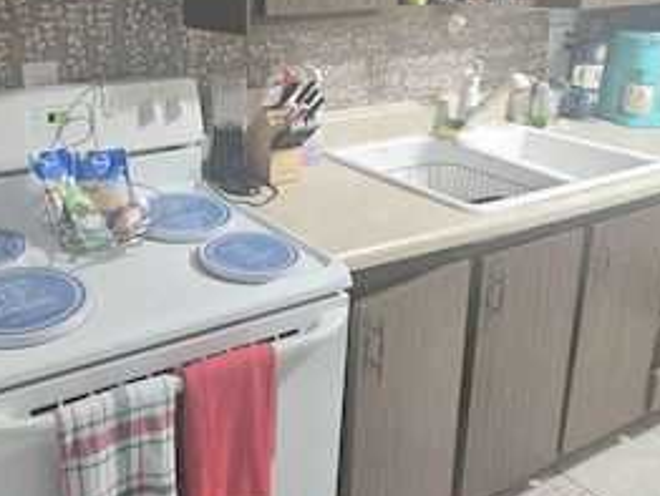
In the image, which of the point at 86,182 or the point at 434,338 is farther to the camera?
the point at 434,338

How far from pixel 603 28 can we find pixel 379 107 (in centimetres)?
114

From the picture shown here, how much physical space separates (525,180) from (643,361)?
670 millimetres

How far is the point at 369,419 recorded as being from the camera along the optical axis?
1.56 meters

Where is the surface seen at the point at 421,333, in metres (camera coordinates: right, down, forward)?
(0.17, 0.17, 1.58)

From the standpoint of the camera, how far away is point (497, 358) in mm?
1818

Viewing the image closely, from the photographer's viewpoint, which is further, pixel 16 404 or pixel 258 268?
pixel 258 268

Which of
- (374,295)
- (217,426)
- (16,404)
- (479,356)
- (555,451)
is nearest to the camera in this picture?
(16,404)

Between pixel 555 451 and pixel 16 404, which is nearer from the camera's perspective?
pixel 16 404

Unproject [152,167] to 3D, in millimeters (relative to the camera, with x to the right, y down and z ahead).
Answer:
(-443, -199, 1552)

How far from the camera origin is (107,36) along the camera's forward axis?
1.50m

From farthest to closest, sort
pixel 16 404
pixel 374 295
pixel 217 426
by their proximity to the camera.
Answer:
1. pixel 374 295
2. pixel 217 426
3. pixel 16 404

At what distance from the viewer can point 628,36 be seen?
2504mm

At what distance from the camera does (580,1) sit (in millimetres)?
2168

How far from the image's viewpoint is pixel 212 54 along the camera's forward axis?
5.67 feet

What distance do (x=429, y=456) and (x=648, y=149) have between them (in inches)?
47.1

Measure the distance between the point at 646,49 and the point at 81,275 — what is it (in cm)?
212

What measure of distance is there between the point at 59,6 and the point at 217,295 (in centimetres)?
82

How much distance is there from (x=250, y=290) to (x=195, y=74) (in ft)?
2.58

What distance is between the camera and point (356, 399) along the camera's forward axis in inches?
59.3

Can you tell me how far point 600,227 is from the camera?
1.93 meters

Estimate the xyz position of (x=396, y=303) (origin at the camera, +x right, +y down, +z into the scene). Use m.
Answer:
(0.11, 0.10, 1.48)

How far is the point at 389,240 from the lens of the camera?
4.83 ft
